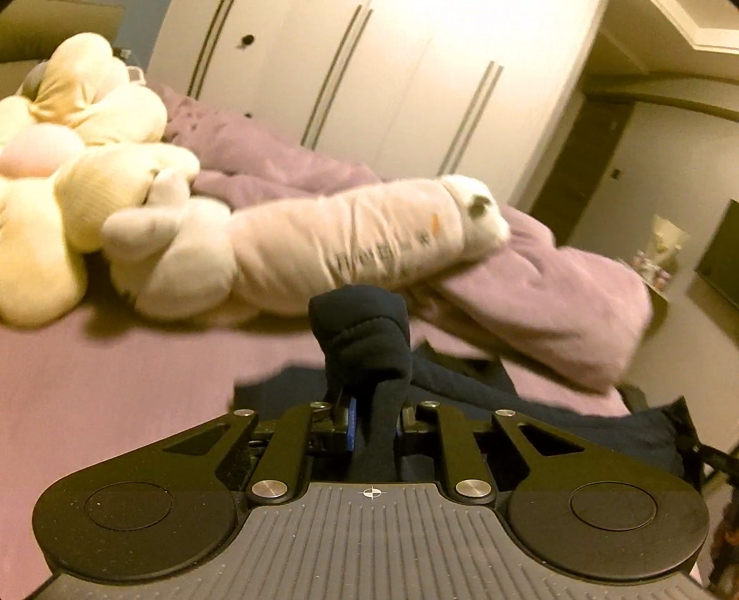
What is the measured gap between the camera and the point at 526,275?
1.941ft

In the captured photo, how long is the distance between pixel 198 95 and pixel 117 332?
192.2 centimetres

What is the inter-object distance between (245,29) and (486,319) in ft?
6.553

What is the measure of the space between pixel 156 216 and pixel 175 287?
0.272ft

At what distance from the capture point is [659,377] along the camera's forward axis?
155.9cm

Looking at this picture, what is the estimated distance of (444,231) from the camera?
1.614ft

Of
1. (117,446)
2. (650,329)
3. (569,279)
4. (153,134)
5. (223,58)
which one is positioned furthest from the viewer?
(650,329)

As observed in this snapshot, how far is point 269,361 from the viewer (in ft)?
1.341

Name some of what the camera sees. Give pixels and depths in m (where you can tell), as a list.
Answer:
- purple bed sheet [116, 393]: 0.277 m
- dark navy garment [600, 435]
- long pink plush cat [347, 245]: 0.437 m

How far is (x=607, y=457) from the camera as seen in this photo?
0.062 meters

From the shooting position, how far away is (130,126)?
0.396 metres

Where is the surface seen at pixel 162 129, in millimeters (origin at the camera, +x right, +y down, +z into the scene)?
(-383, -323, 484)

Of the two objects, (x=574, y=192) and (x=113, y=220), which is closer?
(x=113, y=220)

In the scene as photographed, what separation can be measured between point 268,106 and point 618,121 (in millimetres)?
3129

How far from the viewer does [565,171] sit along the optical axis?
3.058 metres

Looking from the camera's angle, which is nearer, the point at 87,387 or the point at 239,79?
the point at 87,387

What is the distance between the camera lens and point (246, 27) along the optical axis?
136.8cm

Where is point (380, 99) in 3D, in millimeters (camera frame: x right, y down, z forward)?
(45, -1136, 1658)
